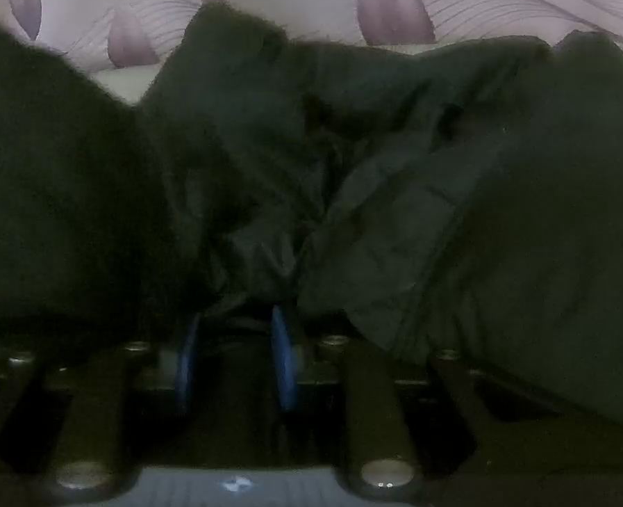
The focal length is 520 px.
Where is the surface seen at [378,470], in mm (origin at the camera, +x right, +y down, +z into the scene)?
(9, 27, 60)

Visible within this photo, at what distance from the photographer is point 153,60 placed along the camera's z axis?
0.446m

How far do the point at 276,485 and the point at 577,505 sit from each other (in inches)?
1.46

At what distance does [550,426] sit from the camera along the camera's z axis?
2.69 inches

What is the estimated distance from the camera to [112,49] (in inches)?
17.82

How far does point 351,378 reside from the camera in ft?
0.279

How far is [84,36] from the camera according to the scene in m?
0.452

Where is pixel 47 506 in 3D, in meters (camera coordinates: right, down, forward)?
(-0.029, 0.030, 0.049)

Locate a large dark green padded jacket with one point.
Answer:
(519, 207)

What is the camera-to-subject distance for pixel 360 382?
0.275 feet

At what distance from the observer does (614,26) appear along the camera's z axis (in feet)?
1.000

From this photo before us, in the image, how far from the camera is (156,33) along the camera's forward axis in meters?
0.423
